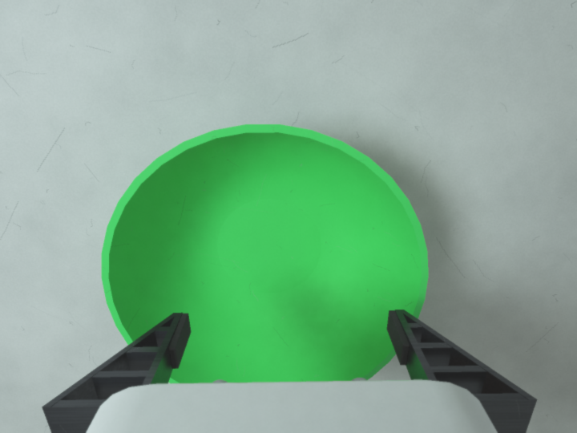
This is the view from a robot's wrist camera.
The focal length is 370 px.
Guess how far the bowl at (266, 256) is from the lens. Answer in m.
0.200 m
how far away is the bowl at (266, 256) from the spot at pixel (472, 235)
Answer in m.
0.113 m
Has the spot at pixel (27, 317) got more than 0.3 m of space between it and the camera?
no
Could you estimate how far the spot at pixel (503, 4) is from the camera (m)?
0.163 m
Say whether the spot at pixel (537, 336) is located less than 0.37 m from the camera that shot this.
yes
